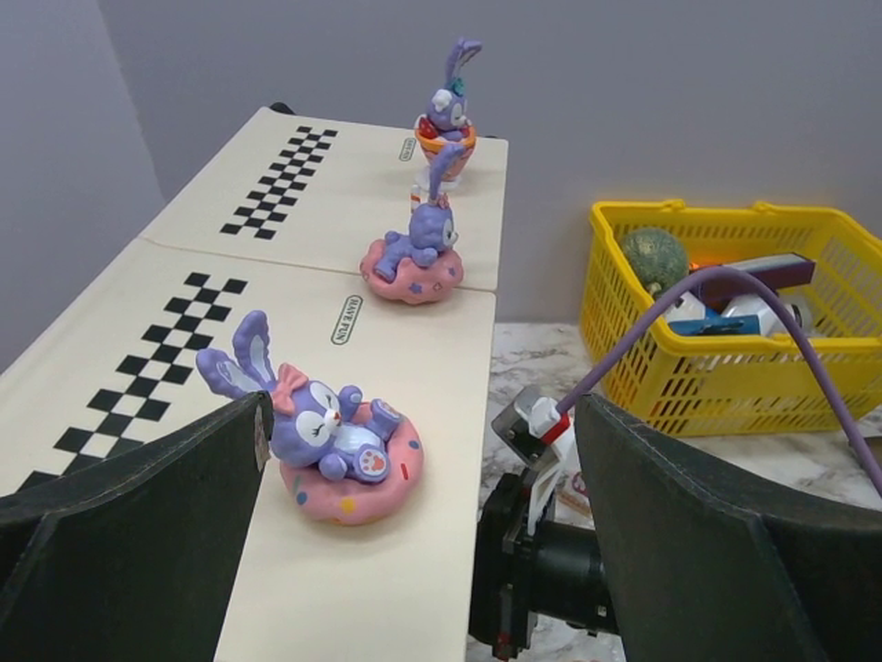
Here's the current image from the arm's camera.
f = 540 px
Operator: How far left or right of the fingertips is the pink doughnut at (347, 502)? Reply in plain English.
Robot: 3.3 centimeters left to line up with the pink doughnut at (347, 502).
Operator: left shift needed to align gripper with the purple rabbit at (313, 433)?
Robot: Yes.
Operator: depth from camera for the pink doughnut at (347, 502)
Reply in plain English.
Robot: The camera is 22.2 centimeters from the pink doughnut at (347, 502).
